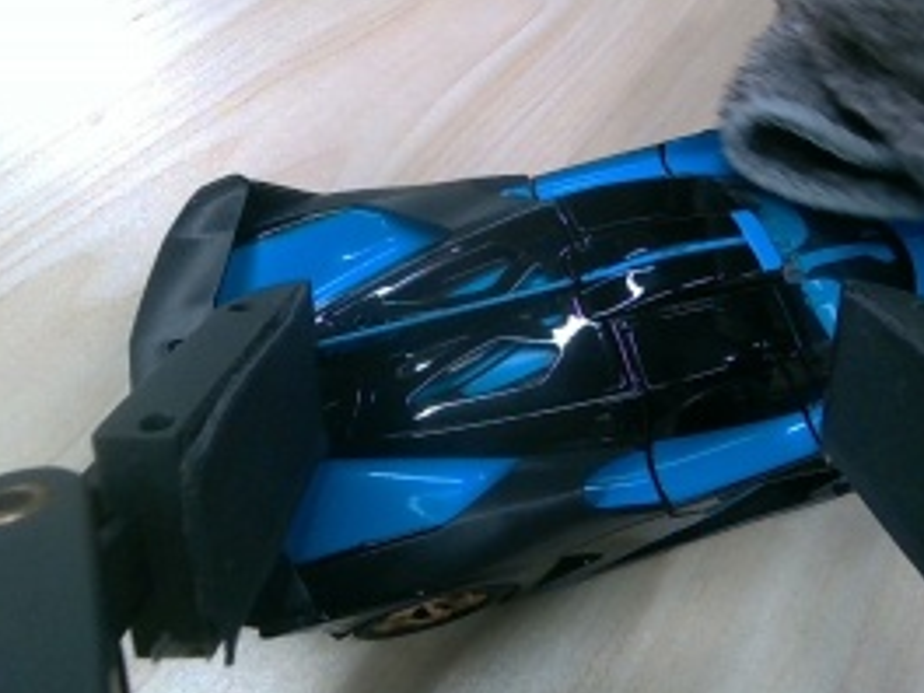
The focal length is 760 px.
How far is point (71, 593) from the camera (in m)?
0.05
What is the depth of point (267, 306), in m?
0.09
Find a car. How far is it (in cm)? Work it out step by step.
Pixel: (575, 316)
Opposite edges: (580, 166), (616, 563)
Size in the image = √((616 − 580)² + (563 − 166)²) = 399 px
Actual size ≈ 5.9 cm
Distance = focal length × actual size / size in the image = 760 × 5.9 / 399 = 11.2 cm
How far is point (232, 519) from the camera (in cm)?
6.9
